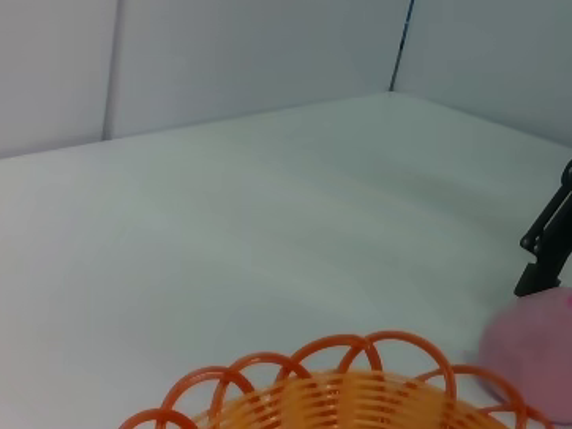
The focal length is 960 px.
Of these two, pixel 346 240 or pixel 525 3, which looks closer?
pixel 346 240

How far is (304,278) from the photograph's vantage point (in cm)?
48.5

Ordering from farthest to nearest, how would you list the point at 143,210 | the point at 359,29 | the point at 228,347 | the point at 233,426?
the point at 359,29, the point at 143,210, the point at 228,347, the point at 233,426

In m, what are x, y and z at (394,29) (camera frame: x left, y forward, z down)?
(-0.095, 0.851, -0.163)

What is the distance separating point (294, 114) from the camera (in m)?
0.761

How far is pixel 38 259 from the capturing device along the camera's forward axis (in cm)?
45.2

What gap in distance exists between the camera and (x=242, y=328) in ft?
1.393

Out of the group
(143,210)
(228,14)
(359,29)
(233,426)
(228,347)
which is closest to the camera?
(233,426)

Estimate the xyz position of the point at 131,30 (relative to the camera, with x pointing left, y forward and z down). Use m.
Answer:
(0.092, 0.594, -0.111)

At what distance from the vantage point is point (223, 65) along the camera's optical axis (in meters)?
0.678

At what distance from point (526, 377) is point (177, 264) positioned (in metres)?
0.180

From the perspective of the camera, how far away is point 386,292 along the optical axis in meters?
0.486

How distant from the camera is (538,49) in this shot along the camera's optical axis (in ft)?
2.702

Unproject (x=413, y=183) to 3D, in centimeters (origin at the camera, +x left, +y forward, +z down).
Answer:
(-8.7, 65.8, -2.1)

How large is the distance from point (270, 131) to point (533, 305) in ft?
1.137

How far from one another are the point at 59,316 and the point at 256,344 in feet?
0.272

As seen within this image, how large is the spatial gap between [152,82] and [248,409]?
1.173ft

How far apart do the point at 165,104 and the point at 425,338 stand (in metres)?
0.279

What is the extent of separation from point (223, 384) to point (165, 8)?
1.173 feet

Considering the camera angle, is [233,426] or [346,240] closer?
[233,426]

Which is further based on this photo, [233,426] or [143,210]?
[143,210]

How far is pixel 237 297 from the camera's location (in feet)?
1.480

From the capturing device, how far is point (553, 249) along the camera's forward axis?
0.425 m
